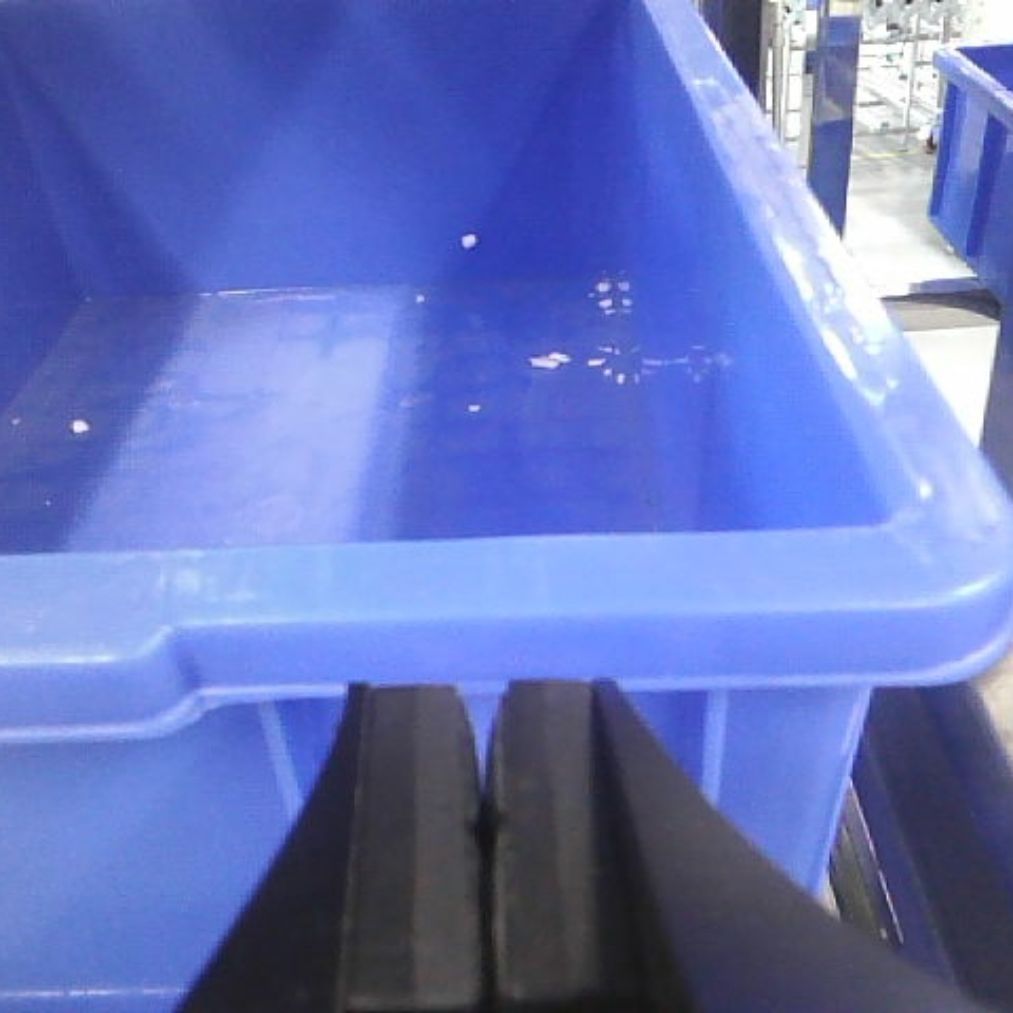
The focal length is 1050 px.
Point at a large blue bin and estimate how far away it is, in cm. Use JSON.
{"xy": [990, 79], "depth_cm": 90.1}
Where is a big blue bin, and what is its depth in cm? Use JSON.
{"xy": [277, 349], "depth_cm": 54.4}
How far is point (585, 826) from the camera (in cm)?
8.8
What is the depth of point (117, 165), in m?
0.560
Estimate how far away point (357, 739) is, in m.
0.098
